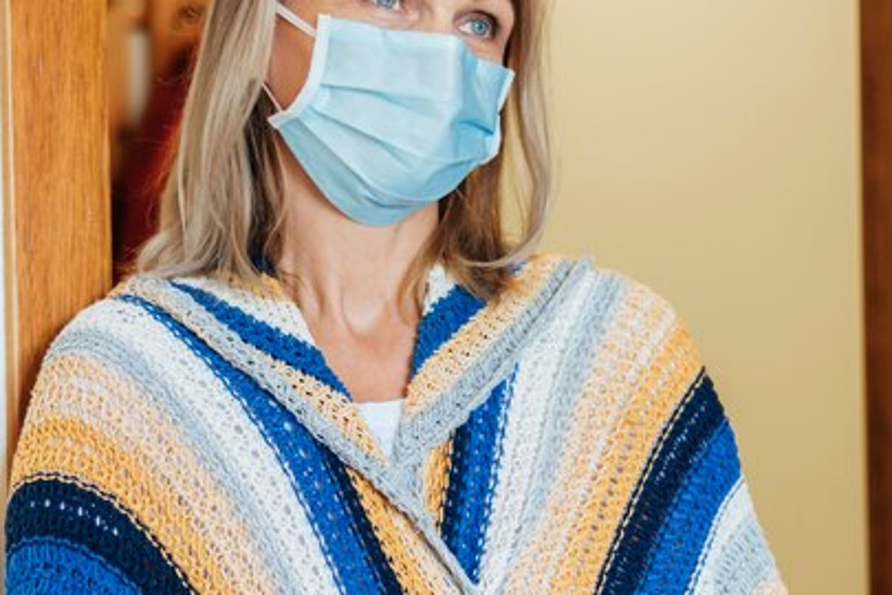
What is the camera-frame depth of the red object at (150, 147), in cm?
216.8
